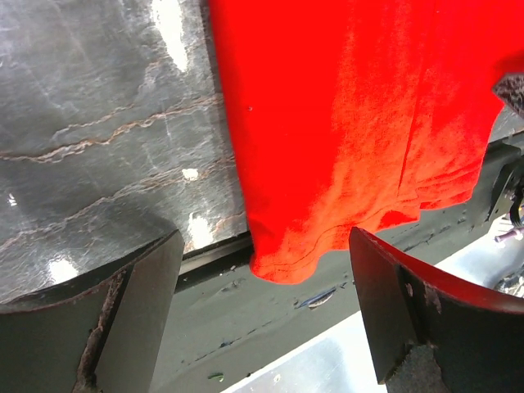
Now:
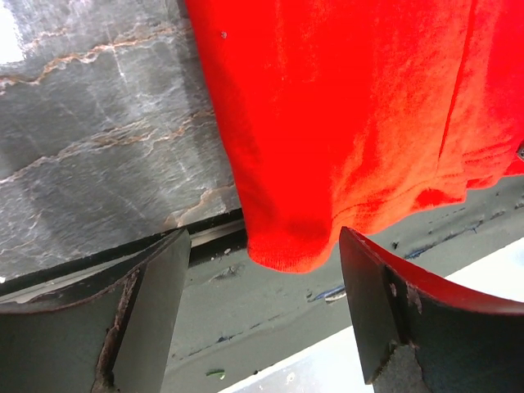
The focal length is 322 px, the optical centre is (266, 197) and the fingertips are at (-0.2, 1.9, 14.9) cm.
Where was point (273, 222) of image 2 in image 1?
[274, 243]
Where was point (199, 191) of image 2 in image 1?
[215, 219]
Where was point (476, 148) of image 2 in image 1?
[426, 178]
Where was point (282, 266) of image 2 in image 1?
[279, 279]
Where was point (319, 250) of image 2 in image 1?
[308, 264]
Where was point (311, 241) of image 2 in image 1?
[302, 257]
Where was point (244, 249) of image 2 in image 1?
[246, 265]
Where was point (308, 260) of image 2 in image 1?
[300, 273]
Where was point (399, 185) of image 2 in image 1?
[369, 209]
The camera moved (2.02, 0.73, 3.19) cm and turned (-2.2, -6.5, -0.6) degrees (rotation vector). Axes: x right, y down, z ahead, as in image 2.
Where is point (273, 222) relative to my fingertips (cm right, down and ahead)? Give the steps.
Same point in image 1: (274, 243)
Lens distortion: small
Without the rotation = (274, 243) rotated by (2.2, 6.5, 0.6) degrees = (310, 231)
Shift in x = 310 - 273 = 37 px
Pixels from centre = 310 - 266 = 44 px
Depth = (focal length * move right - pixels from centre * move ahead) / shift = (322 * 2.02 - 44 * 3.19) / 37 = (650.44 - 140.36) / 37 = 510.08 / 37 = 13.8 cm
Right of the camera = (x - centre x) * depth / focal length = (273 - 266) * 13.8 / 322 = 0.3 cm
Down from the camera = (y - centre y) * depth / focal length = (222 - 197) * 13.8 / 322 = 1.1 cm
Offset = (right, down, depth) - fingertips = (0.3, 1.1, 13.8) - (-0.2, 1.9, 14.9) = (0.5, -0.8, -1.1) cm
If I closed now, would that point be between the fingertips? maybe
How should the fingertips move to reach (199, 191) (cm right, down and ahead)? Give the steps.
Same point in image 1: (215, 219)
Lens distortion: small
Without the rotation = (215, 219) rotated by (2.2, 6.5, 0.6) degrees = (252, 206)
Shift in x = 252 - 199 = 53 px
Pixels from centre = 252 - 266 = -14 px
Depth = (focal length * move right - pixels from centre * move ahead) / shift = (322 * 2.02 - (-14) * 3.19) / 53 = (650.44 - (-44.66)) / 53 = 695.1 / 53 = 13.1 cm
Right of the camera = (x - centre x) * depth / focal length = (199 - 266) * 13.1 / 322 = -2.7 cm
Down from the camera = (y - centre y) * depth / focal length = (191 - 197) * 13.1 / 322 = -0.2 cm
Offset = (right, down, depth) - fingertips = (-2.7, -0.2, 13.1) - (-0.2, 1.9, 14.9) = (-2.5, -2.1, -1.8) cm
If I closed now, would that point be between the fingertips? no
